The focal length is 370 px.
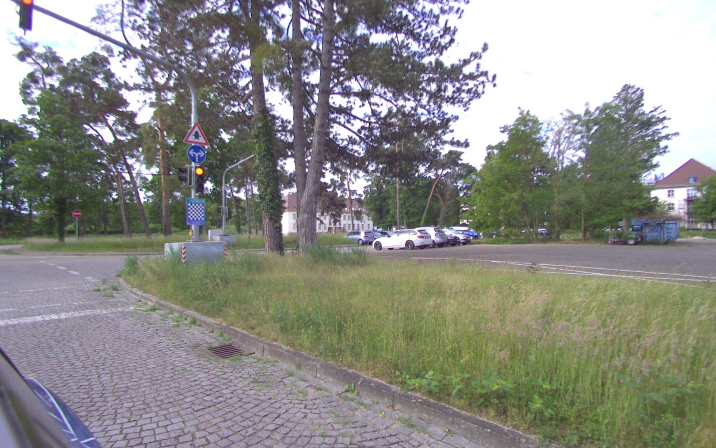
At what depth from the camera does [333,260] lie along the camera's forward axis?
11.1m

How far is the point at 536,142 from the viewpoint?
1166 inches

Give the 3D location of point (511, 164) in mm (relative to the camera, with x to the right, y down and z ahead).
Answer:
(12680, -4524, 29721)

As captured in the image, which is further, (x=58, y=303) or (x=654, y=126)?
(x=654, y=126)

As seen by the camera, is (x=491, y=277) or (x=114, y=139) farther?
(x=114, y=139)

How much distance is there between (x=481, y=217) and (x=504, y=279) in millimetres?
23748

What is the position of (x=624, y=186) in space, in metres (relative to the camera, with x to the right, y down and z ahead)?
(16.53, -2.13, 22.61)

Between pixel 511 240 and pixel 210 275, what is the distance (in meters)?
27.8

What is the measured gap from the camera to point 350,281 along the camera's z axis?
8.76 meters

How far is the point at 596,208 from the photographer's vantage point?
26.0m

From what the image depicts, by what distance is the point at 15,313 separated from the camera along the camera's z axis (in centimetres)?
715

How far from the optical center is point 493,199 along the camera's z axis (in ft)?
103

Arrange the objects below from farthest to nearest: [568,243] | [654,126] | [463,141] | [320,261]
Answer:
[654,126] > [568,243] > [463,141] > [320,261]

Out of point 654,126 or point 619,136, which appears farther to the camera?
point 654,126

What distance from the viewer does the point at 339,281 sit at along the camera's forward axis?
28.4 ft

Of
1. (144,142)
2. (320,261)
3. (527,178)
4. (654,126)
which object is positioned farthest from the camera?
(654,126)

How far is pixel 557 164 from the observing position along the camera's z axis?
25.9 m

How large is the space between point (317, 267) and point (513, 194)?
22325mm

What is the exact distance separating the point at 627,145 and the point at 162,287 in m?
29.9

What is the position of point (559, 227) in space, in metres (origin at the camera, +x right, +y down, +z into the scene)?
(15.73, 0.37, 28.27)

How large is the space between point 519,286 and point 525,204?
25505 mm

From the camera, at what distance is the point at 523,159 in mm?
27575

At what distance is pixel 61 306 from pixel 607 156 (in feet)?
105
